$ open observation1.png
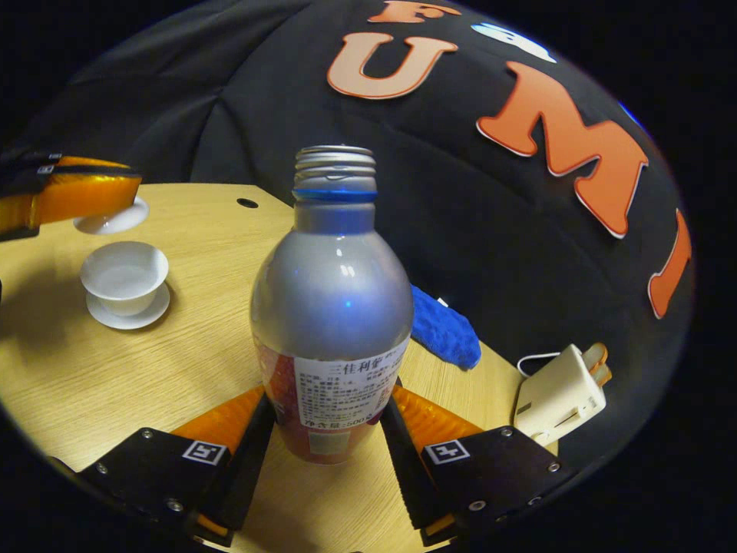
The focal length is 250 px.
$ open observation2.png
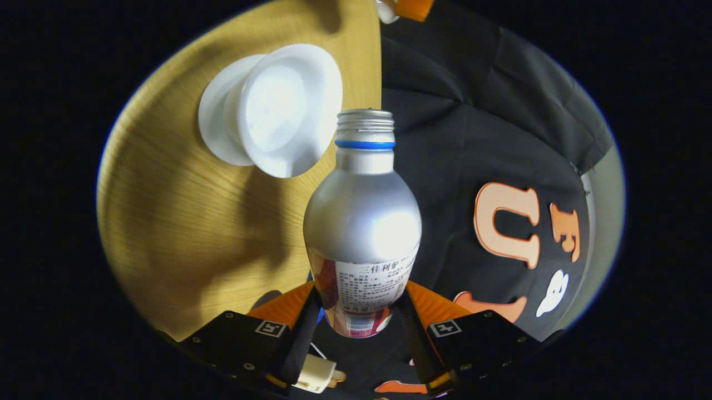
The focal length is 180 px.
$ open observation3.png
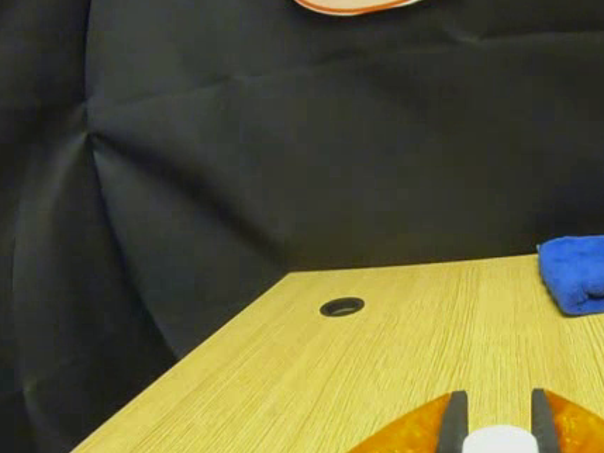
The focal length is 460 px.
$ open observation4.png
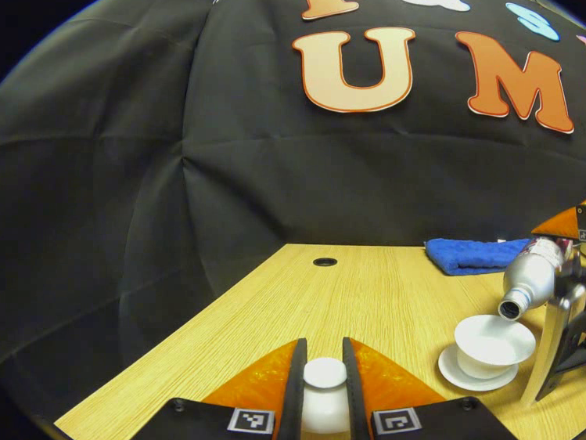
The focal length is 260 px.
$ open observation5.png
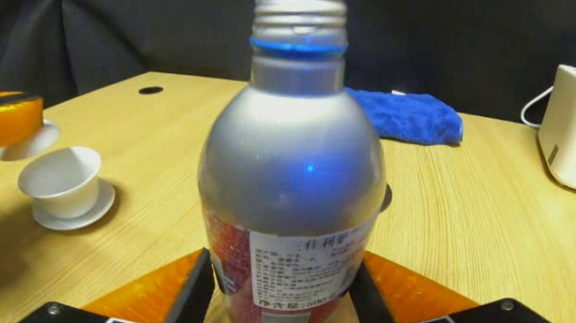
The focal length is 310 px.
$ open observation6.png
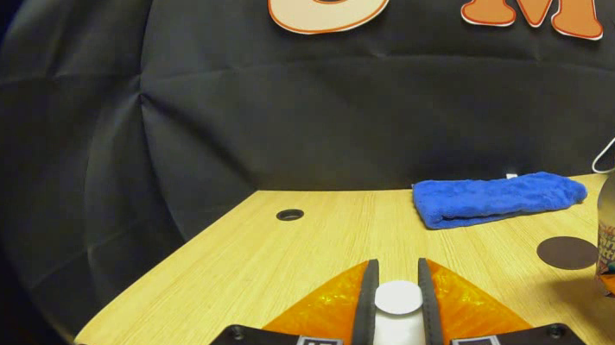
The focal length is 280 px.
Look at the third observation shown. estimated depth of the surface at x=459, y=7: 46.0 cm
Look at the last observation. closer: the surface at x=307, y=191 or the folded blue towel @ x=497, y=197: the folded blue towel @ x=497, y=197
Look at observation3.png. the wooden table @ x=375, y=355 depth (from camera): 41.6 cm
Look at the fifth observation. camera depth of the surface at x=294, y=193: 7.8 cm
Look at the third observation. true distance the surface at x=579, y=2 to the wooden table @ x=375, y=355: 50.6 cm
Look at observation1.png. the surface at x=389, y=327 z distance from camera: 7.9 cm
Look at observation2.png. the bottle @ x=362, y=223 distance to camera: 7.2 cm
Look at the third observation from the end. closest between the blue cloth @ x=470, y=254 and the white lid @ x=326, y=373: the white lid
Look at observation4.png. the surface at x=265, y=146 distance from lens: 61.3 cm
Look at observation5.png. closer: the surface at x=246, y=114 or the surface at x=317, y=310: the surface at x=246, y=114
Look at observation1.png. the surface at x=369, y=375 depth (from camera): 8.1 cm
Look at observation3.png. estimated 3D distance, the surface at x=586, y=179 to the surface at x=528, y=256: 14.7 cm
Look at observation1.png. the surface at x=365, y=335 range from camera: 7.4 cm
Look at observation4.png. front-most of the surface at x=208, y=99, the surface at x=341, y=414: the surface at x=341, y=414
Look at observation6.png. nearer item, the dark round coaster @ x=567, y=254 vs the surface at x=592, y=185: the dark round coaster @ x=567, y=254
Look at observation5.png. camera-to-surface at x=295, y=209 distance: 8.0 cm
